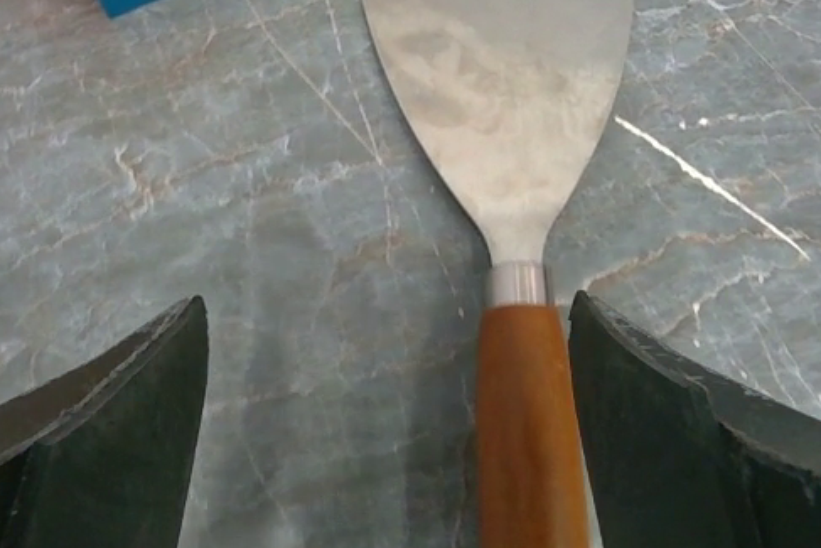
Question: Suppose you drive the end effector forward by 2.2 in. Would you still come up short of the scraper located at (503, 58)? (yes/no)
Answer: Yes.

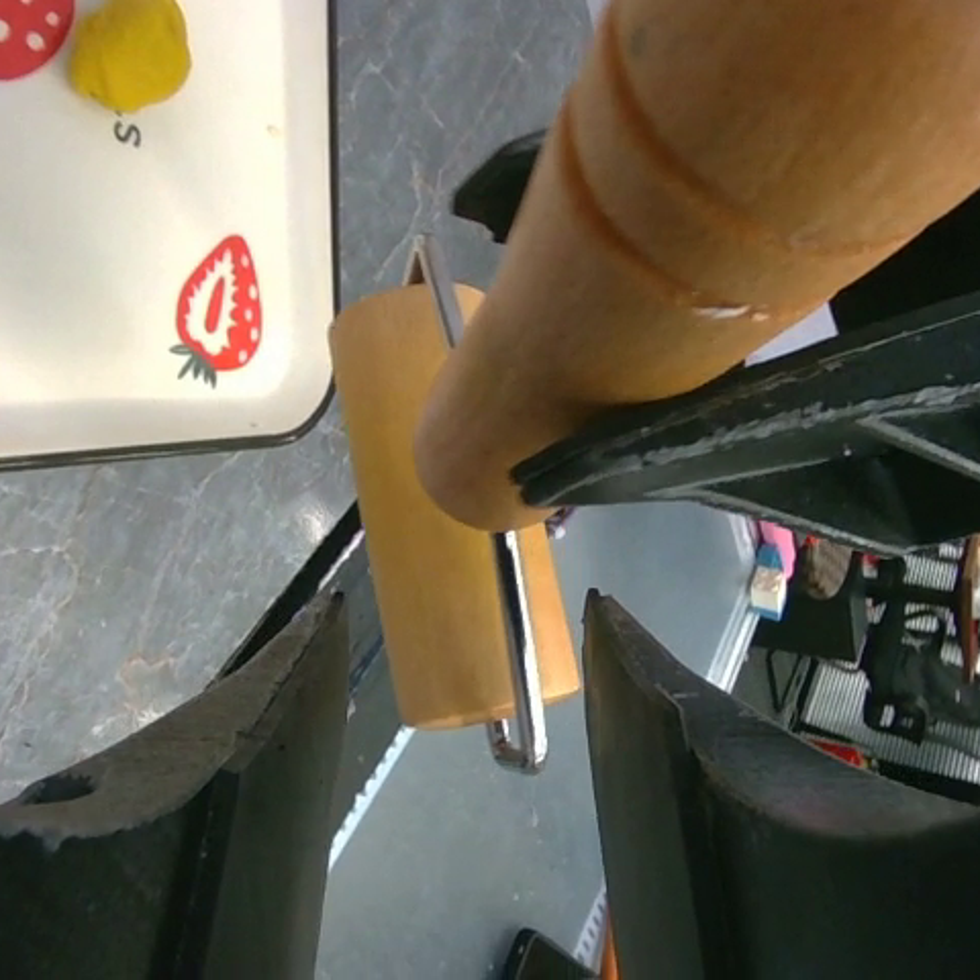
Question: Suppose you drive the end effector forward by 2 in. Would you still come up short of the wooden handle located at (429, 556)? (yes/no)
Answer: No.

